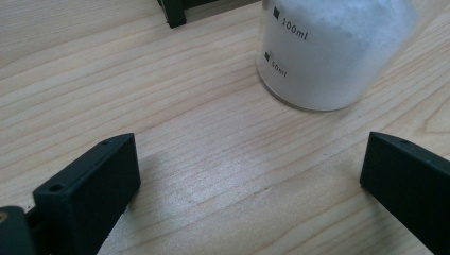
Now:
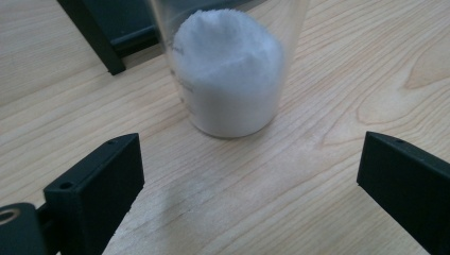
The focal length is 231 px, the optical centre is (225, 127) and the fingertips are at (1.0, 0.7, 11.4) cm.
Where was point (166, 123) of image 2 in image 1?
[234, 86]
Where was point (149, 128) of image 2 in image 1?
[215, 89]
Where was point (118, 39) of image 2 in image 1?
out of view
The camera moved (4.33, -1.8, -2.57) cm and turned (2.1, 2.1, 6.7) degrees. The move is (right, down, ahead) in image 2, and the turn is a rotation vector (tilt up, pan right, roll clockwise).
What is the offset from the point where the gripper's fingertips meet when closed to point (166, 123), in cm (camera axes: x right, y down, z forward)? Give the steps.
Match in image 1: (234, 86)
Lens distortion: small
Without the rotation = (234, 86) rotated by (-2.1, -2.1, -6.7) degrees = (221, 94)
Disparity in x = 221 - 166 = 55 px
Pixels from centre = 221 - 225 = -4 px
Depth = (focal length × move right - pixels from centre × move ahead) / disparity = (231 × 4.33 - (-4) × (-2.57)) / 55 = (1000.23 - 10.28) / 55 = 989.95 / 55 = 18.0 cm
Right of the camera = (x - centre x) × depth / focal length = (166 - 225) × 18.0 / 231 = -4.6 cm
Down from the camera = (y - centre y) × depth / focal length = (123 - 127) × 18.0 / 231 = -0.3 cm
From the fingertips = (right, down, depth) - fingertips = (-4.6, -0.3, 18.0) - (1.0, 0.7, 11.4) = (-5.6, -1.0, 6.6) cm
Between the fingers? no
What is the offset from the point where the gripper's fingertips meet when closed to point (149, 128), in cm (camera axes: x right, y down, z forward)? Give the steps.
Match in image 1: (215, 89)
Lens distortion: small
Without the rotation = (215, 89) rotated by (-2.1, -2.1, -6.7) degrees = (203, 99)
Disparity in x = 203 - 149 = 54 px
Pixels from centre = 203 - 225 = -22 px
Depth = (focal length × move right - pixels from centre × move ahead) / disparity = (231 × 4.33 - (-22) × (-2.57)) / 54 = (1000.23 - 56.54) / 54 = 943.69 / 54 = 17.5 cm
Right of the camera = (x - centre x) × depth / focal length = (149 - 225) × 17.5 / 231 = -5.8 cm
Down from the camera = (y - centre y) × depth / focal length = (128 - 127) × 17.5 / 231 = 0.1 cm
From the fingertips = (right, down, depth) - fingertips = (-5.8, 0.1, 17.5) - (1.0, 0.7, 11.4) = (-6.8, -0.6, 6.1) cm
Between the fingers? no
